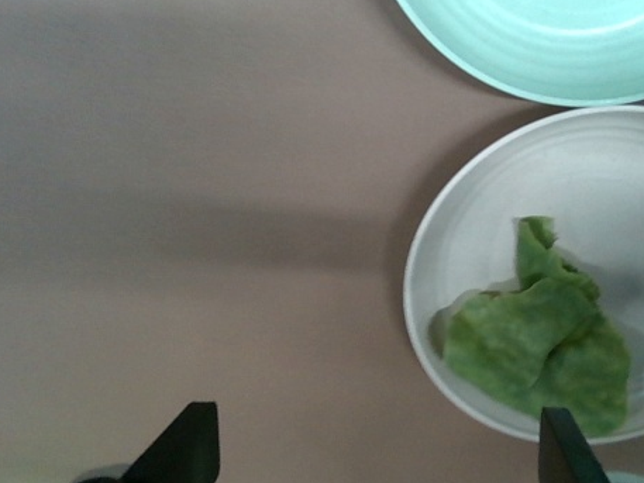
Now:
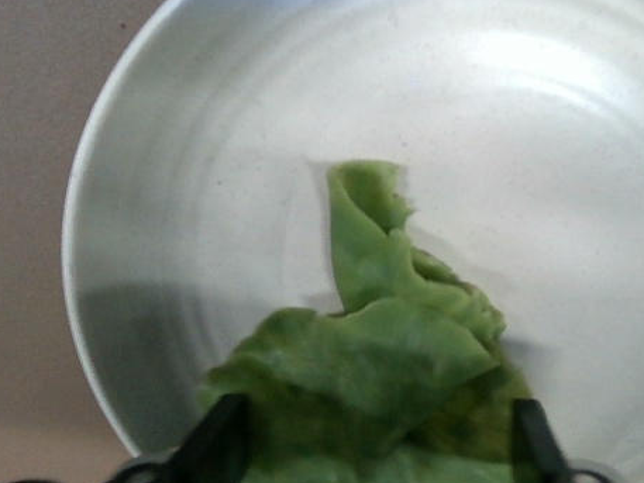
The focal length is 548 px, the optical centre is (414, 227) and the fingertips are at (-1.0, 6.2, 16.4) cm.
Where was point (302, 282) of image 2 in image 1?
[499, 275]
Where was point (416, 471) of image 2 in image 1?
[558, 368]
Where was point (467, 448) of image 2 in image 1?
[583, 355]
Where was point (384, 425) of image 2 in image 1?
[541, 345]
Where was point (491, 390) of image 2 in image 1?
[594, 327]
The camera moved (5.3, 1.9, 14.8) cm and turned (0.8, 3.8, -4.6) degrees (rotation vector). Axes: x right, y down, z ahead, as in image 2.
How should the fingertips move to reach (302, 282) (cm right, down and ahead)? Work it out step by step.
Match in image 1: (499, 275)
Lens distortion: small
With the camera's turn undone = (499, 275) rotated by (-0.8, -3.8, 4.6) degrees = (458, 287)
Shift in x = 458 - 302 = 156 px
Pixels from centre = 458 - 414 = 44 px
Depth = (focal length * move right - pixels from centre * move ahead) / shift = (548 * 5.3 - 44 * 14.8) / 156 = (2904.4 - 651.2) / 156 = 2253.2 / 156 = 14.4 cm
Right of the camera = (x - centre x) * depth / focal length = (302 - 414) * 14.4 / 548 = -2.9 cm
Down from the camera = (y - centre y) * depth / focal length = (282 - 227) * 14.4 / 548 = 1.4 cm
Offset = (right, down, depth) - fingertips = (-2.9, 1.4, 14.4) - (-1.0, 6.2, 16.4) = (-1.9, -4.8, -2.0) cm
Is that point where the fingertips would close? no
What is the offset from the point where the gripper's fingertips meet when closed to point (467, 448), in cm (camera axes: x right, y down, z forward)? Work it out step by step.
Match in image 1: (583, 355)
Lens distortion: small
With the camera's turn undone = (583, 355) rotated by (-0.8, -3.8, 4.6) degrees = (534, 372)
Shift in y = 372 - 448 = -76 px
Pixels from centre = 372 - 227 = 145 px
Depth = (focal length * move down - pixels from centre * move ahead) / shift = (548 * 1.9 - 145 * 14.8) / (-76) = (1041.2 - 2146) / (-76) = -1104.8 / (-76) = 14.5 cm
Right of the camera = (x - centre x) * depth / focal length = (467 - 414) * 14.5 / 548 = 1.4 cm
Down from the camera = (y - centre y) * depth / focal length = (448 - 227) * 14.5 / 548 = 5.8 cm
Offset = (right, down, depth) - fingertips = (1.4, 5.8, 14.5) - (-1.0, 6.2, 16.4) = (2.4, -0.4, -1.9) cm
Is that point where the fingertips would close? maybe
